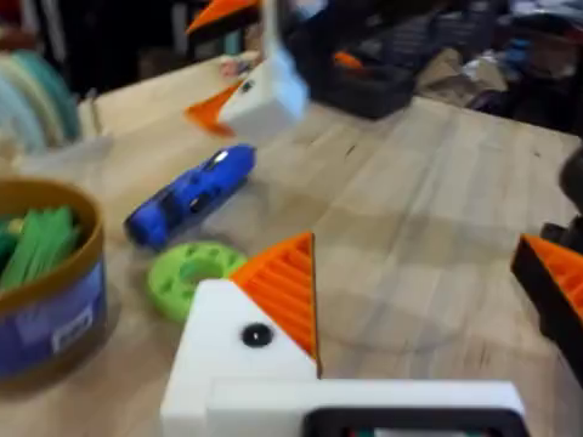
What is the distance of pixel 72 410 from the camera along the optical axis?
0.29 meters

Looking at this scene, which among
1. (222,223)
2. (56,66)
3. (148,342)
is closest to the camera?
(148,342)

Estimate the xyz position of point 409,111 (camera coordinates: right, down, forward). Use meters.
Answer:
(0.230, -0.209, 0.851)

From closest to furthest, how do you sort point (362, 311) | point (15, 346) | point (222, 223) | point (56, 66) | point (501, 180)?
point (15, 346) → point (362, 311) → point (222, 223) → point (501, 180) → point (56, 66)

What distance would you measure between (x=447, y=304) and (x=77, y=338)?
311mm

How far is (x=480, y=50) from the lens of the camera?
5.903 ft

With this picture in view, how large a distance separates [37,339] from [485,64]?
1.81 metres

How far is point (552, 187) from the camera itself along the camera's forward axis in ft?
2.10

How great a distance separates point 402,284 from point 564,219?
0.29 m

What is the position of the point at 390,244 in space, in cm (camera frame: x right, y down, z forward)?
(10.9, 2.9, 48.1)

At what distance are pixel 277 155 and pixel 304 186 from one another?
0.09 m

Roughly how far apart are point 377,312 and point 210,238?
0.18 m

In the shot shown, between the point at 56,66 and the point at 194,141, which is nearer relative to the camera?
the point at 194,141

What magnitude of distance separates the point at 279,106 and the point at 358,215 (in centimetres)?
24.8

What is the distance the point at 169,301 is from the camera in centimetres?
35.4

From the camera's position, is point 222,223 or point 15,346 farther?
point 222,223

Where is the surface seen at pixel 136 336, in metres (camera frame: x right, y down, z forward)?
(-0.119, 0.091, 0.347)

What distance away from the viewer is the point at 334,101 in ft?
2.66

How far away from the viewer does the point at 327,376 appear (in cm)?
33.3

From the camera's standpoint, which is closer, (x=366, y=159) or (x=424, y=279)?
(x=424, y=279)

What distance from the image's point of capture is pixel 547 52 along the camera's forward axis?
173.2 cm

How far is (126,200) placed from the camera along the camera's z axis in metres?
0.50

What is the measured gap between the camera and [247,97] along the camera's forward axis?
0.31 meters
